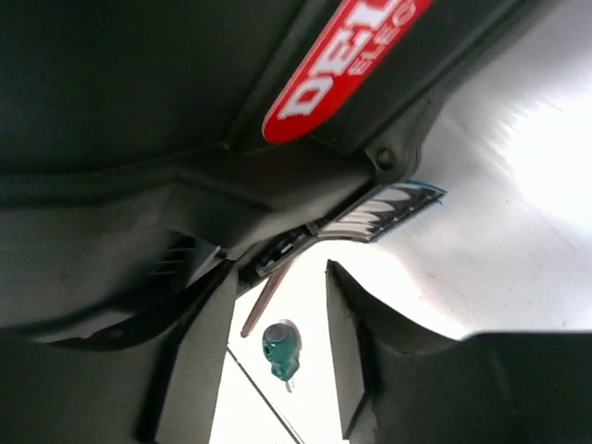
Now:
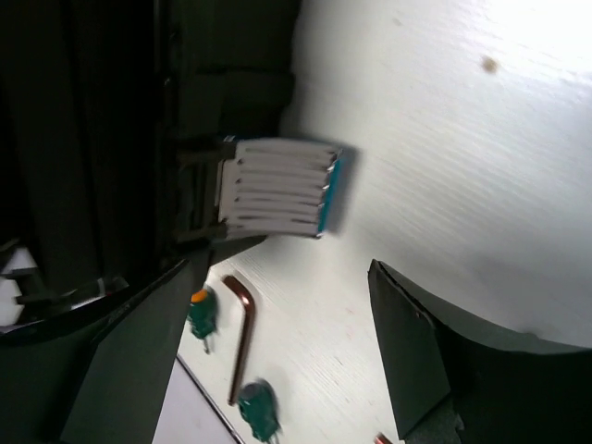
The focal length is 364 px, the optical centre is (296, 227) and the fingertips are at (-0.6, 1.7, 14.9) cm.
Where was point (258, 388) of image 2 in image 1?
[286, 330]
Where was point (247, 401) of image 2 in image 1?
[273, 344]
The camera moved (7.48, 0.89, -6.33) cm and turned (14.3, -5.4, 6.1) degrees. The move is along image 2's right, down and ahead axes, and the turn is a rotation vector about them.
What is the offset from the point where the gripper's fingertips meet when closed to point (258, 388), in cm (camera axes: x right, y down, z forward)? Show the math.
Same point in image 1: (286, 330)
Lens distortion: small
With the camera's turn undone = (286, 330) rotated by (-14.3, 5.4, -6.1) degrees = (339, 437)
Parallax in x = 339 − 258 = 81 px
Pixels from centre = 339 − 296 = 43 px
Depth = (focal length × move right − pixels from centre × move ahead) / parallax = (364 × 7.48 − 43 × (-6.33)) / 81 = (2722.72 − (-272.19)) / 81 = 2994.91 / 81 = 37.0 cm
Right of the camera = (x − centre x) × depth / focal length = (258 − 296) × 37.0 / 364 = -3.9 cm
Down from the camera = (y − centre y) × depth / focal length = (388 − 227) × 37.0 / 364 = 16.4 cm
From the fingertips = (right, down, depth) − fingertips = (-3.9, 16.4, 37.0) − (-0.6, 1.7, 14.9) = (-3.3, 14.7, 22.1) cm
Between the fingers? no
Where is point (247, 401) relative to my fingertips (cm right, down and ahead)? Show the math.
Same point in image 1: (273, 344)
Lens distortion: small
With the camera's turn undone = (273, 344) rotated by (-14.3, 5.4, -6.1) degrees = (326, 456)
Parallax in x = 326 − 247 = 79 px
Pixels from centre = 326 − 296 = 30 px
Depth = (focal length × move right − pixels from centre × move ahead) / parallax = (364 × 7.48 − 30 × (-6.33)) / 79 = (2722.72 − (-189.9)) / 79 = 2912.62 / 79 = 36.9 cm
Right of the camera ≈ -5.0 cm
Down from the camera ≈ 17.8 cm
From the fingertips = (right, down, depth) − fingertips = (-5.0, 17.8, 36.9) − (-0.6, 1.7, 14.9) = (-4.4, 16.1, 22.0) cm
Between the fingers? no
